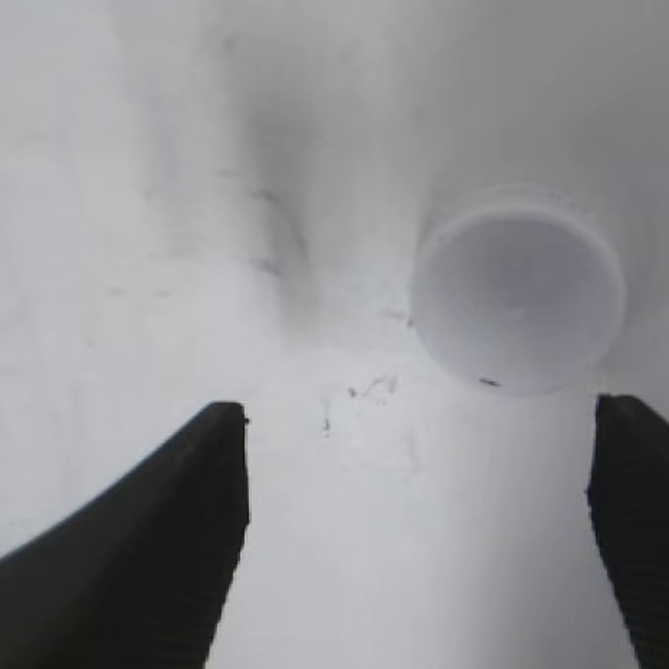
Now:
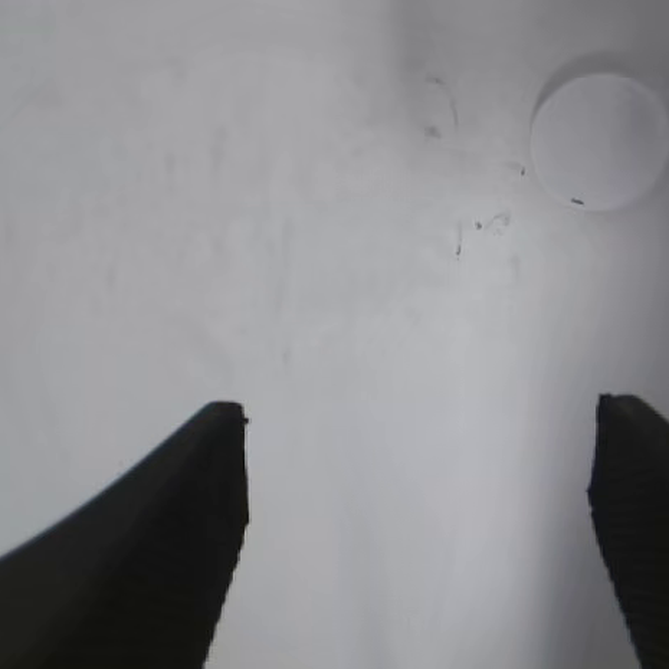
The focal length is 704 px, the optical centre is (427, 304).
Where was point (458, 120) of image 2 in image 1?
[307, 252]
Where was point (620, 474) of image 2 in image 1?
on the gripper
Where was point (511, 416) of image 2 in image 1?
[415, 627]
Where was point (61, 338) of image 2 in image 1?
out of view
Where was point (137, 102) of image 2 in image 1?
out of view
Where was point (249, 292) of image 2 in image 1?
[32, 473]
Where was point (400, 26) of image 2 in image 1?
[203, 115]
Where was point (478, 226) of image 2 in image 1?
[351, 393]
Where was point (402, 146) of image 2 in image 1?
[226, 286]
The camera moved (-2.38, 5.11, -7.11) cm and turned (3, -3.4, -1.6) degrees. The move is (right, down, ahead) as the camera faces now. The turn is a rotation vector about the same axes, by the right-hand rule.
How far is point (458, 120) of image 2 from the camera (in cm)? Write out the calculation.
In image 1: (307, 252)
Lens distortion: small
With the camera's turn undone = (307, 252) rotated by (-3, 3.4, 1.6) degrees = (351, 287)
Disparity in y = 287 - 120 = 167 px
Pixels from centre = 287 - 304 = -17 px
Depth = (focal length × move down - pixels from centre × move ahead) / disparity = (704 × 5.11 - (-17) × (-7.11)) / 167 = (3597.44 - 120.87) / 167 = 3476.57 / 167 = 20.8 cm
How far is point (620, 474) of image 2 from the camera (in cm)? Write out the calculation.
In image 1: it moves with the camera, so can't triangulate
Depth by eye ≈ 10.6 cm
